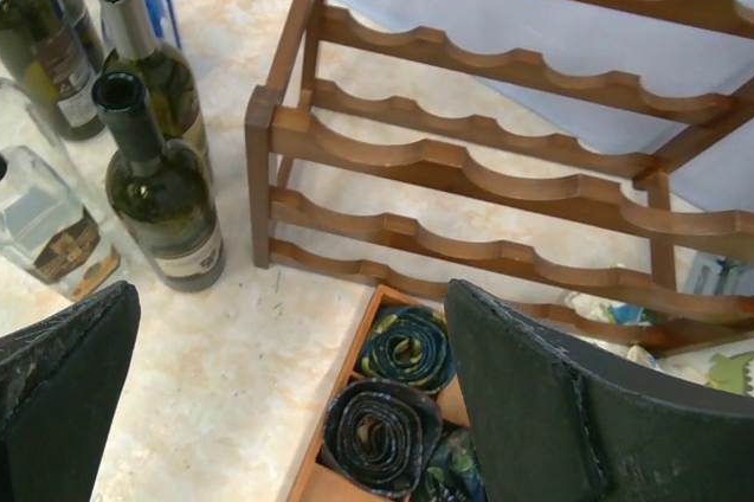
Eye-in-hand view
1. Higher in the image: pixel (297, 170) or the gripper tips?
Pixel (297, 170) is higher in the image.
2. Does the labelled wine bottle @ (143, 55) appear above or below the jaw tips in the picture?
The labelled wine bottle @ (143, 55) appears above the jaw tips in the picture.
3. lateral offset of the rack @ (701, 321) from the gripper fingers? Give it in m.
Roughly 0.340 m right.
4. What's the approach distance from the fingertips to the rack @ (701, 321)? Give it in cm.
13.1 cm.
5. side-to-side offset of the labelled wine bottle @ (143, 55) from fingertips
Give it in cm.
About 11.2 cm left, I think.
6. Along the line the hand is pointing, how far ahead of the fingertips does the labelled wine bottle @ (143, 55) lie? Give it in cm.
Something like 24.8 cm.
